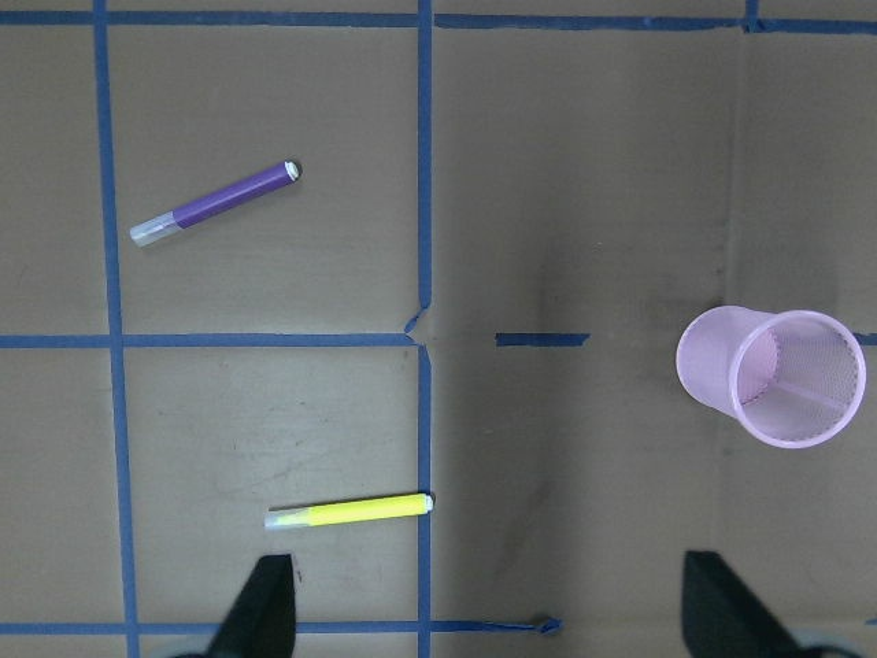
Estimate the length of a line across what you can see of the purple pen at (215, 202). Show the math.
Physical size: about 13.5 cm
Opposite edges: (133, 238), (298, 167)
Size in pixels = sqrt((298 - 133)^2 + (238 - 167)^2) = 180 px
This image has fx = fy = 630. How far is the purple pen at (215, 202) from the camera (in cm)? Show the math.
Depth = focal length * physical size / size in pixels = 630 * 13.5 / 180 = 47.2 cm
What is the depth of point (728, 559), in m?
0.521
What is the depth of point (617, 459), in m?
0.510
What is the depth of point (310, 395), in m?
0.499
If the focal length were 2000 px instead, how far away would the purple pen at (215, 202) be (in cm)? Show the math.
Depth = focal length * physical size / size in pixels = 2000 * 13.5 / 180 = 150.0 cm
